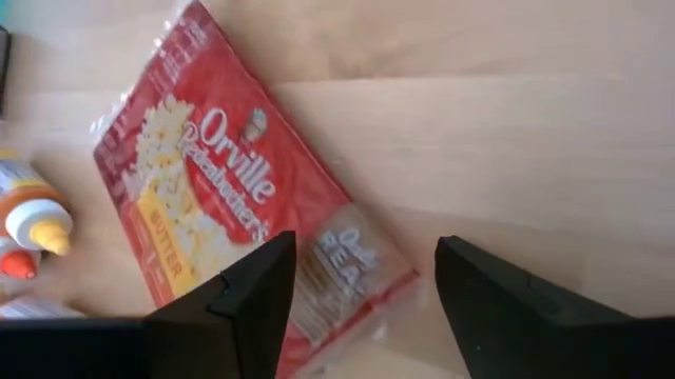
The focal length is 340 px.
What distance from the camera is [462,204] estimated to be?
0.106m

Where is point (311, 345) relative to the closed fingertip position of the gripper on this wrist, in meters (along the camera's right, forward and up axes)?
(-0.019, 0.001, -0.033)

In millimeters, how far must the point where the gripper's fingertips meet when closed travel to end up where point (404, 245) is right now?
13

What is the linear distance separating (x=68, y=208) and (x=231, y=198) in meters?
0.162

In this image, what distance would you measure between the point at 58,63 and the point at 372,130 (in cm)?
26.1

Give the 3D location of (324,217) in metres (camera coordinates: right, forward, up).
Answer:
(-0.004, 0.111, -0.010)

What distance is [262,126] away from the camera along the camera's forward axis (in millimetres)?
129

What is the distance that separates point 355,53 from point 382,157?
0.042 meters

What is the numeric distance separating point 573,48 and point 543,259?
2.36 inches

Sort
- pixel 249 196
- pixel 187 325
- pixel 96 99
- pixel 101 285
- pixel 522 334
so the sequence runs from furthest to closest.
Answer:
pixel 96 99, pixel 101 285, pixel 249 196, pixel 522 334, pixel 187 325

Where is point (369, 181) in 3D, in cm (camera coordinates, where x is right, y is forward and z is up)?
(1.2, 12.2, 0.2)

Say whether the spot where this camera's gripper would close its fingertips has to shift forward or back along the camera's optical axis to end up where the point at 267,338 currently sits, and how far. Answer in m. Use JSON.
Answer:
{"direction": "back", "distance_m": 0.034}

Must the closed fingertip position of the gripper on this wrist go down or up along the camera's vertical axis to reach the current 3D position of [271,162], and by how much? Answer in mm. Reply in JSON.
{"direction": "up", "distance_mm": 28}

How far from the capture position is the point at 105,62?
0.711 ft

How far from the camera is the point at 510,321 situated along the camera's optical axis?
0.067 metres

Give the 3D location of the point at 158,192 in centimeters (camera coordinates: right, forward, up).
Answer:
(-8.3, 15.9, -0.2)

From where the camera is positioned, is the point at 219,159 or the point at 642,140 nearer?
the point at 642,140

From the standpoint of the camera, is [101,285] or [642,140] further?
[101,285]

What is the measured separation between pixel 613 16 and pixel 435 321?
100 mm

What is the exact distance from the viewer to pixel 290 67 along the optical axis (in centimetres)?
14.4

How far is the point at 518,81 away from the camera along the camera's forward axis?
102mm

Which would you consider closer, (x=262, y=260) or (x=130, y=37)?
(x=262, y=260)

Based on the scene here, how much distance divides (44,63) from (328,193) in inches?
11.16

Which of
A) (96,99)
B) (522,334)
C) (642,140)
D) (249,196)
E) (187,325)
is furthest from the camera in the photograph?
(96,99)

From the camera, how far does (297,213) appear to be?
0.380 feet

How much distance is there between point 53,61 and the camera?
253 millimetres

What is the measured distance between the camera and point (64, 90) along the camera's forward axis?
0.241 m
